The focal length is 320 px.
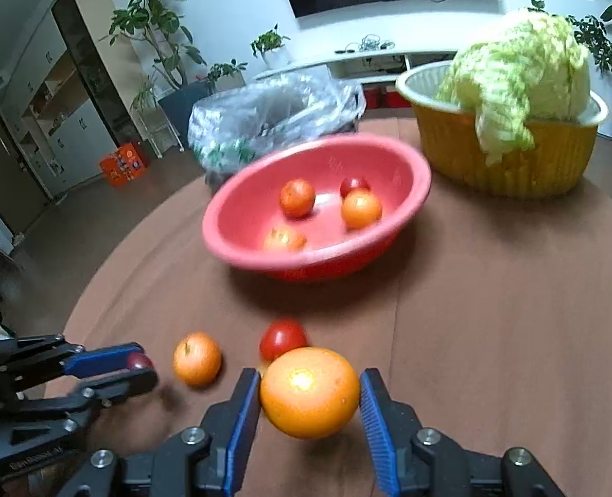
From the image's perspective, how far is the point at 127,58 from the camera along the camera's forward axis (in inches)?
89.44

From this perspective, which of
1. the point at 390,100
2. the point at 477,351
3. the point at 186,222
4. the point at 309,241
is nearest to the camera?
the point at 477,351

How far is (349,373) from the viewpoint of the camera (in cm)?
11.4

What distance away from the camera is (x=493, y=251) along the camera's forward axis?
0.225 metres

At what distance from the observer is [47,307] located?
1.490 m

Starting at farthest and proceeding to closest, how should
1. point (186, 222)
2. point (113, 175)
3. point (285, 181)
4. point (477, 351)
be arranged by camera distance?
1. point (113, 175)
2. point (186, 222)
3. point (285, 181)
4. point (477, 351)

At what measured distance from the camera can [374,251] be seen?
0.228 metres

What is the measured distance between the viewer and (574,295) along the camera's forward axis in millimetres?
169

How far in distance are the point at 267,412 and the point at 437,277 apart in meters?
0.167

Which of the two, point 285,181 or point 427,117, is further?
point 285,181

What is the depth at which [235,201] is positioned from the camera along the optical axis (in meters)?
0.306

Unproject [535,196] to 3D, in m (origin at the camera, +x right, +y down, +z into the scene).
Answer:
(0.230, -0.062, 0.256)

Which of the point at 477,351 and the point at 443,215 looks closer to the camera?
the point at 477,351

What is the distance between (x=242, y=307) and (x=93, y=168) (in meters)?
4.123

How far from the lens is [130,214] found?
192.1 cm

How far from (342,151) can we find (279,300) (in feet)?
0.572

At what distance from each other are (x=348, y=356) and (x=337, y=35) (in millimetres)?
2301

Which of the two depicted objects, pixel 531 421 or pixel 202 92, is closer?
pixel 531 421

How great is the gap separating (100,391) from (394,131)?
475 millimetres

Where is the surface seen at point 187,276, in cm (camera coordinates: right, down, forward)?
(-12.4, 2.6, 31.3)

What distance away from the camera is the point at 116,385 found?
0.496 ft

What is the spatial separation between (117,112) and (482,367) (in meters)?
3.476

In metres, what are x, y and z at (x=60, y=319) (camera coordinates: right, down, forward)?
(-1.344, 0.327, 1.311)
